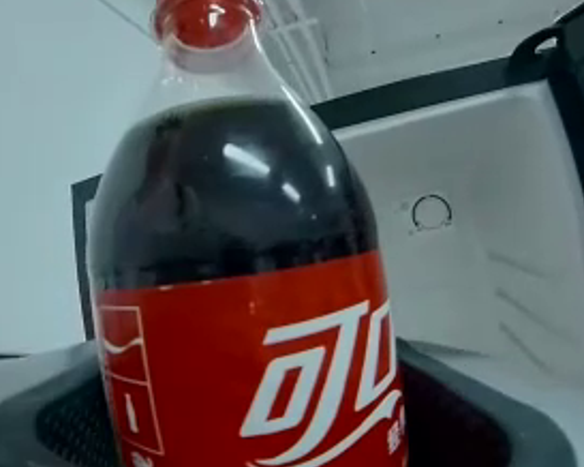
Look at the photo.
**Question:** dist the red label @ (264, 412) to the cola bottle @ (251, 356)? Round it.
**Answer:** Approx. 1 cm.

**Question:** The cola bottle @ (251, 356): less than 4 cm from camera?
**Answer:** No.

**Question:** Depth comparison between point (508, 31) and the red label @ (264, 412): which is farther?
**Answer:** Point (508, 31).

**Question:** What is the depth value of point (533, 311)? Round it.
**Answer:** Approx. 23 cm.

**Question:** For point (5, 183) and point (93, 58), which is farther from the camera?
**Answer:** Point (93, 58).

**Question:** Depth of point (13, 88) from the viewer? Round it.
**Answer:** Approx. 60 cm.

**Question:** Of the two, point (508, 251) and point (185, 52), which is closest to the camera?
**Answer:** Point (185, 52).

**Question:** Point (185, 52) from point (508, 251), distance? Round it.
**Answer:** Approx. 31 cm.

